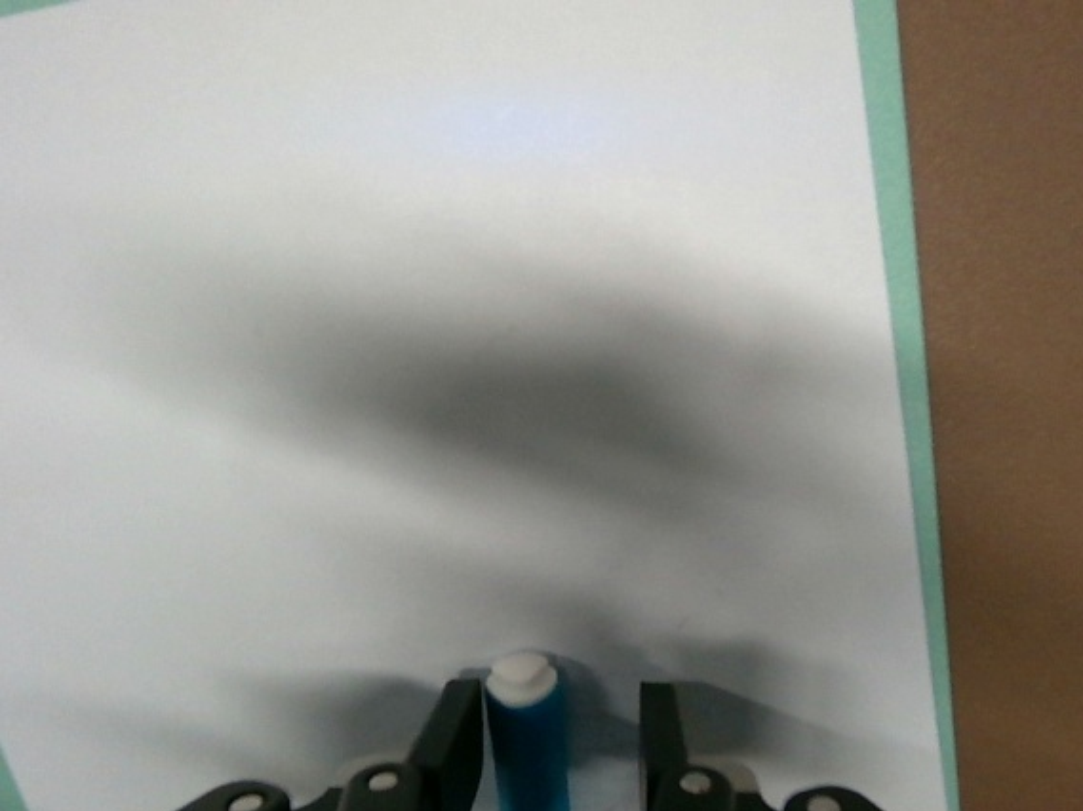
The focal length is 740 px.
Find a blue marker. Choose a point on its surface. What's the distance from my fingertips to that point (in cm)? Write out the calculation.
Where the fingertips would meet: at (565, 728), depth ≈ 16.4 cm
Blue marker: at (533, 810), depth ≈ 15.6 cm
Forward = object depth - fingertip depth = 15.6 - 16.4 = -0.8 cm
Right of the fingertips ≈ -0.6 cm
Down from the fingertips ≈ 1.5 cm
Distance = √(forward² + right² + down²) = √((-0.8)² + (-0.6)² + 1.5²) = 1.8 cm
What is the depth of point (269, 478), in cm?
15.4
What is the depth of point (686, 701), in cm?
16.6
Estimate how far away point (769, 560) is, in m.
0.159
